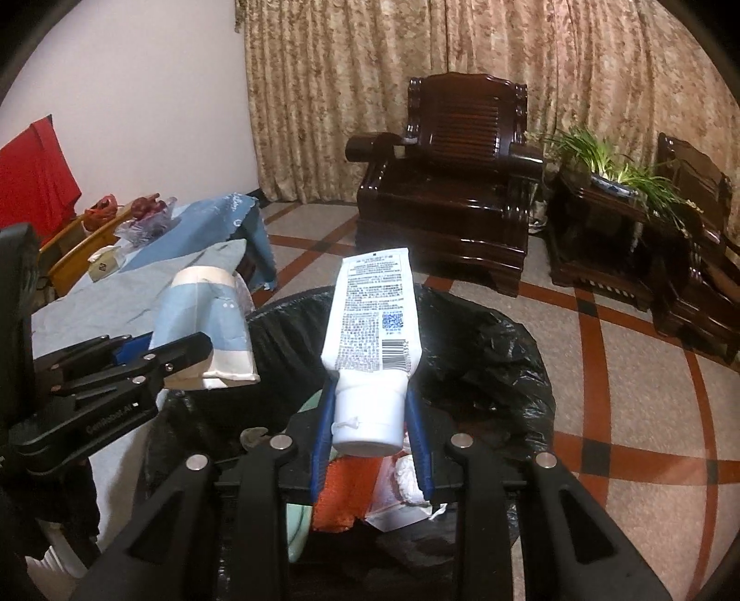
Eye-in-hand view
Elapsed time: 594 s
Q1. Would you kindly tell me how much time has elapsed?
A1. The elapsed time is 594 seconds.

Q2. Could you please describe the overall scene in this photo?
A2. The photo shows an indoor room with a patterned tile floor, floral curtains and dark wooden furniture. In the foreground, black gripper jaws hold a white tube above a container lined with a black plastic bag. A covered surface with various items stands on the left.

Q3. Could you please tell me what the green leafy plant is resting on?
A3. The plant is on a small dark wooden table.

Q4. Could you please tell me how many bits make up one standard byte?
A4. Eight bits

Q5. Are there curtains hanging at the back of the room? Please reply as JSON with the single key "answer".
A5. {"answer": "yes"}

Q6. Relative to the black bag at pixel (486, 352), how far back does the blue cloth at pixel (222, 221) sit? [cm]
A6. 63 cm.

